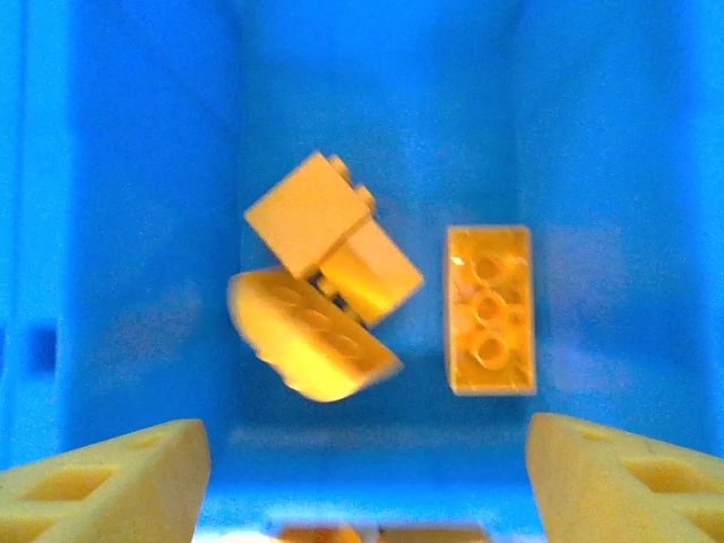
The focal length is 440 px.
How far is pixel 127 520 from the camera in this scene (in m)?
0.064

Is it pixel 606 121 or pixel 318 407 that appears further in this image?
pixel 318 407

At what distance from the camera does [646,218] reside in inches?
4.51

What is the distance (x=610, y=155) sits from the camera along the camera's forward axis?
13.0 centimetres

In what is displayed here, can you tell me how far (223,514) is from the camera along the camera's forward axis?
0.460ft

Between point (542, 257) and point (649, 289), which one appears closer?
point (649, 289)

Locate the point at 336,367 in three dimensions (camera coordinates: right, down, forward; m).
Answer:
(-0.009, 0.031, 0.146)

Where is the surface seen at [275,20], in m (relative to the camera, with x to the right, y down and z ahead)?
(-0.041, -0.116, 0.202)

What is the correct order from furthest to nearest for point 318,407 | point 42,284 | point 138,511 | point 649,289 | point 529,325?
1. point 318,407
2. point 529,325
3. point 649,289
4. point 42,284
5. point 138,511

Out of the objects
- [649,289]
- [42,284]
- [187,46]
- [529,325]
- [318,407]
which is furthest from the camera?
[318,407]

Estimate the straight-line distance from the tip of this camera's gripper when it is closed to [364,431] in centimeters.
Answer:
10.5

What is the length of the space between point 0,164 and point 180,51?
75 millimetres

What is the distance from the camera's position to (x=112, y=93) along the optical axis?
0.363 ft

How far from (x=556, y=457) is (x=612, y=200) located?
0.083 meters

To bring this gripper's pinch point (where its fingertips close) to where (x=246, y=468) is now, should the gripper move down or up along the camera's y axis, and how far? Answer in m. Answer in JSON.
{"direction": "down", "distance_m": 0.035}

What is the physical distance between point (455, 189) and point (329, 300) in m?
0.076

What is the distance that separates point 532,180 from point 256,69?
0.438 feet

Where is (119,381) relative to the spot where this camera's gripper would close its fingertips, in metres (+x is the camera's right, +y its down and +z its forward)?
(-0.063, -0.008, 0.018)

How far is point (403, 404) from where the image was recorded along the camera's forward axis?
0.193 metres

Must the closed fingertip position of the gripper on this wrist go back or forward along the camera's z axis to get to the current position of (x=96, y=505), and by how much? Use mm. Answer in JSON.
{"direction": "back", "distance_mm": 34}

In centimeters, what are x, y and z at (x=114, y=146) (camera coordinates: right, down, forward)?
(-6.3, -3.2, 11.1)

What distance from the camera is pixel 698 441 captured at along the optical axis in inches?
3.80

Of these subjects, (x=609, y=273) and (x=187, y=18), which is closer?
(x=609, y=273)

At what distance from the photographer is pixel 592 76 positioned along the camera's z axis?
0.139m

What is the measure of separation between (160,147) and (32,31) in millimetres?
41

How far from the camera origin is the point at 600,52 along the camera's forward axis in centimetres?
13.4

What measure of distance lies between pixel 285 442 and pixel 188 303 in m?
0.080
